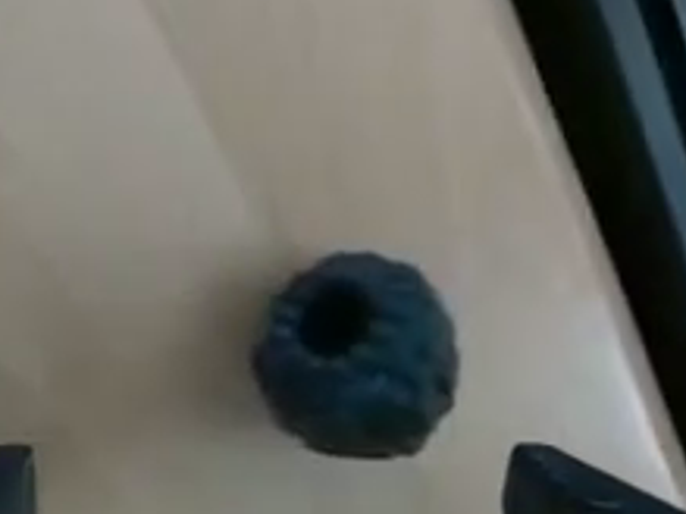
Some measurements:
**I'd like to know the distance between the spot at pixel x=371, y=255 and the black frame rail at pixel x=615, y=152.**
4.9 centimetres.

**How far does the camera sit from the black frame rail at pixel x=615, y=152?**
15.2 centimetres.

**Say how far the spot at pixel x=148, y=73 is from the blackberry at pixel x=355, y=355.**
3.8 centimetres.

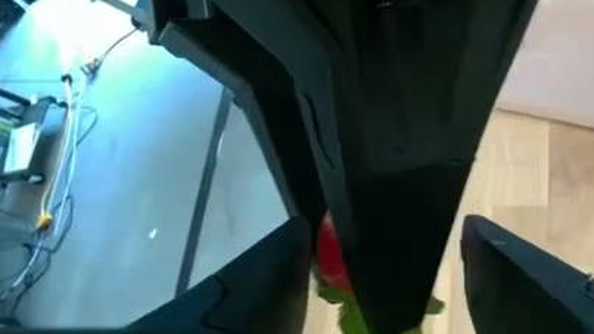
**I'd like to know the distance between the spot at pixel x=456, y=100 and the spot at pixel x=189, y=128.**
229.5 centimetres.

**How far does the camera sit from the spot at pixel x=425, y=250?**
9.7 centimetres.

**Say how far the spot at pixel x=406, y=237 is from the spot at pixel x=64, y=159.**
326.0 centimetres.

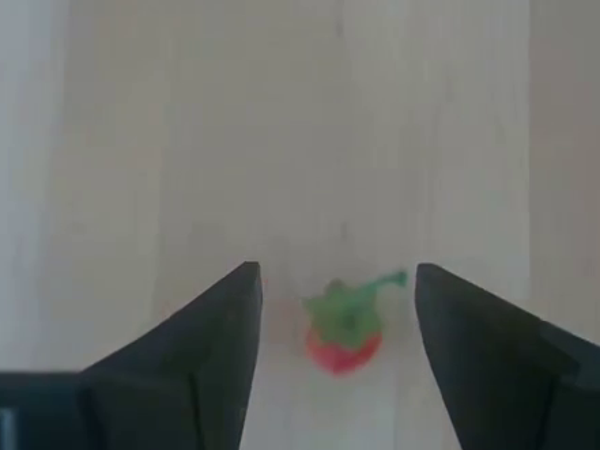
**I'd like to know the distance between the spot at pixel x=331, y=418 and the small red strawberry at pixel x=342, y=339.**
2.8 centimetres.

**How far does the camera sit from the spot at pixel x=285, y=312?**
16.1 centimetres.

**Say how far the spot at pixel x=291, y=79 is from the spot at pixel x=285, y=312.**
8.8 centimetres.

